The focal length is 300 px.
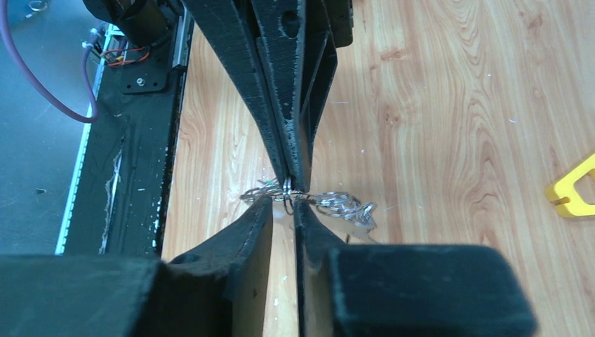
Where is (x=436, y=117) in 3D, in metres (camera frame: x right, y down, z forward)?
(0.170, -0.059, 0.358)

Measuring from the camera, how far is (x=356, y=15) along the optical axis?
42.0cm

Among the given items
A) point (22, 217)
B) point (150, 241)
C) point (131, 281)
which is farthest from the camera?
point (22, 217)

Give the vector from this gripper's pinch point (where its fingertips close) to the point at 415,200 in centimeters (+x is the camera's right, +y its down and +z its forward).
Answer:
(13.9, 1.9, 18.3)

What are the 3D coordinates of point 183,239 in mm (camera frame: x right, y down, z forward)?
(-130, 86, 353)

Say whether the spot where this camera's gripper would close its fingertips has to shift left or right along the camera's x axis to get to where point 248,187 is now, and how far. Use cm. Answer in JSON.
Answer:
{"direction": "left", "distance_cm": 5.0}

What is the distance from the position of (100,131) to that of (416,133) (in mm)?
415

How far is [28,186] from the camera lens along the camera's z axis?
0.40 meters

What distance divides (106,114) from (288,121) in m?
0.39

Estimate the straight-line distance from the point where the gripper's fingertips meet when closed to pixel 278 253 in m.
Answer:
0.20

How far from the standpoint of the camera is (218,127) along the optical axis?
0.39 m

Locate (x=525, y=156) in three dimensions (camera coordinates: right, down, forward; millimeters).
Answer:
(257, -11, 331)

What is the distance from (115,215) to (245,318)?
356mm

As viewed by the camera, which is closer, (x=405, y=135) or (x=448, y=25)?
(x=405, y=135)

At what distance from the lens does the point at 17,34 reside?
19.25 inches

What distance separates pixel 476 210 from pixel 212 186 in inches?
11.82

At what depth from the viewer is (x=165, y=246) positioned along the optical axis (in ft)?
1.16

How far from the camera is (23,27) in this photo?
0.49 m

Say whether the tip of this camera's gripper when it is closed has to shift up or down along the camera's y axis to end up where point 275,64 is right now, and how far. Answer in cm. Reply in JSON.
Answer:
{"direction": "up", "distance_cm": 5.8}

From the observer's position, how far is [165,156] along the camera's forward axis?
0.39 metres

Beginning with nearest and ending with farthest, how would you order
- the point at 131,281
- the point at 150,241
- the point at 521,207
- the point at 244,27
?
the point at 131,281 < the point at 244,27 < the point at 521,207 < the point at 150,241

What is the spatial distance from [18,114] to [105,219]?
23.3 cm

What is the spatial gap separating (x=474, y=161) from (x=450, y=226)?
8.0cm

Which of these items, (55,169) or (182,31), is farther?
(182,31)

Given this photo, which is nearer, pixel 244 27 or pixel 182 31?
pixel 244 27

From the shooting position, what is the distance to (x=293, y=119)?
129 mm

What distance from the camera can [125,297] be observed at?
3.3 centimetres
